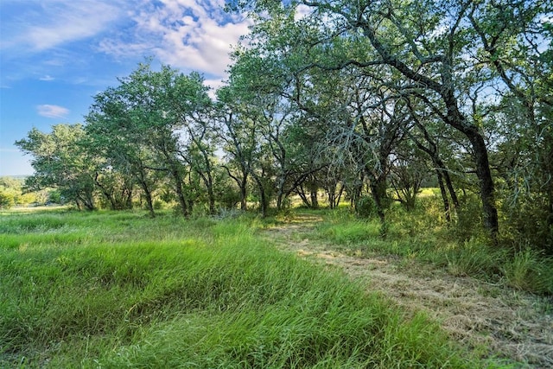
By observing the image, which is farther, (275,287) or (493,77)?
(493,77)

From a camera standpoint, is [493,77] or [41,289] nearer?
[41,289]

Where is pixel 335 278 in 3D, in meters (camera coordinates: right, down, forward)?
(0.76, 1.20, 3.43)

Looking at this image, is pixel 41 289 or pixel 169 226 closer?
pixel 41 289

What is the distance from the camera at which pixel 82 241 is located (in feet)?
19.8

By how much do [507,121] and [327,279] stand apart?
5205 millimetres

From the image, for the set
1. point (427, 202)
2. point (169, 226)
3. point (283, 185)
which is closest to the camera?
point (169, 226)

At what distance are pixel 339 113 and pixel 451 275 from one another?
3.56 metres

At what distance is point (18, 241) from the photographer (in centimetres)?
590

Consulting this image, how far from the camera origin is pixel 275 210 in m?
14.0

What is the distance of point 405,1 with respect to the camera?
6.43 m

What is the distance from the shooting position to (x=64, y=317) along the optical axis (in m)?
2.69

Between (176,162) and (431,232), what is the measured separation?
41.1ft

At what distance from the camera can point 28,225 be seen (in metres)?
11.0

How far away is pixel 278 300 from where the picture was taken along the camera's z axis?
312 centimetres

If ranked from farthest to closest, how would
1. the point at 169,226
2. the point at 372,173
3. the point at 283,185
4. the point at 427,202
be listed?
the point at 283,185
the point at 427,202
the point at 169,226
the point at 372,173

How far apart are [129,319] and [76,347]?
1.57 feet

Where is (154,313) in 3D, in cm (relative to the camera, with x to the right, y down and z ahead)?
(-129, 136, 284)

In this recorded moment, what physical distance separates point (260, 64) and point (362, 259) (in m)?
5.78

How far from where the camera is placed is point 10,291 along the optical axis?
3.11 metres

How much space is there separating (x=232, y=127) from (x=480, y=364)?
12.8m

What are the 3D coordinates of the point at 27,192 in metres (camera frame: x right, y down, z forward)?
(-22.21, 0.69, 23.92)

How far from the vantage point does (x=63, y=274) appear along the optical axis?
3600mm
